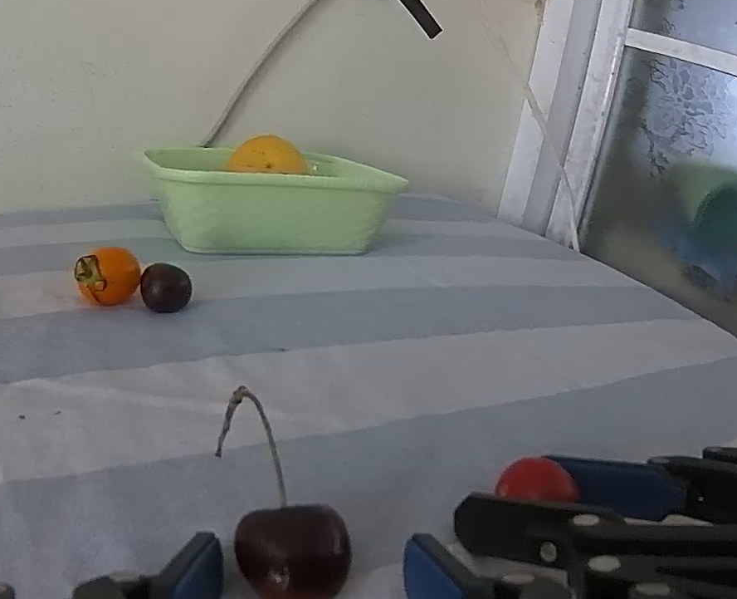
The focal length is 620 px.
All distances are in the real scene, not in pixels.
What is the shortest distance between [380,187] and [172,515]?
0.280 meters

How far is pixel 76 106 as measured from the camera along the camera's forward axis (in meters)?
0.460

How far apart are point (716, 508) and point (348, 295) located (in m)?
0.228

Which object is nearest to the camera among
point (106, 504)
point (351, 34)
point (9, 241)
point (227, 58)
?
point (106, 504)

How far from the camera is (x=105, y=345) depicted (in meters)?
0.252

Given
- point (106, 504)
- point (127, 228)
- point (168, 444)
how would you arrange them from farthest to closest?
point (127, 228), point (168, 444), point (106, 504)

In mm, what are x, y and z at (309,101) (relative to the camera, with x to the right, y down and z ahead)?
(-54, -193, 579)

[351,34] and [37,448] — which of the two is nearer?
[37,448]

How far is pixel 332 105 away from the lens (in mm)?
594

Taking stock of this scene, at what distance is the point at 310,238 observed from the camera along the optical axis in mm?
405

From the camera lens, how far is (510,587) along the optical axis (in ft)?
0.311

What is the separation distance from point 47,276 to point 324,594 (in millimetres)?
254

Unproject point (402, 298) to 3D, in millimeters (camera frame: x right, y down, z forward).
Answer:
(20, -1, 359)

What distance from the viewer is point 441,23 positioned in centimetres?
62.0

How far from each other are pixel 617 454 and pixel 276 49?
45.6 centimetres

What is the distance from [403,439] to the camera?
0.228 metres

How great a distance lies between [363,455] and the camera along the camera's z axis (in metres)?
0.215

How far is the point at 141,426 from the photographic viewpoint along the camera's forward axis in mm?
205

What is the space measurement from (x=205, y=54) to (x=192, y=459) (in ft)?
1.378

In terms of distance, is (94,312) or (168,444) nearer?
(168,444)

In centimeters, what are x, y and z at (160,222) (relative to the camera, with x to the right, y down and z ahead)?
(-15.6, -6.2, 45.1)

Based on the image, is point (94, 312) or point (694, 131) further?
point (694, 131)

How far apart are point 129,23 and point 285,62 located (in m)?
0.152
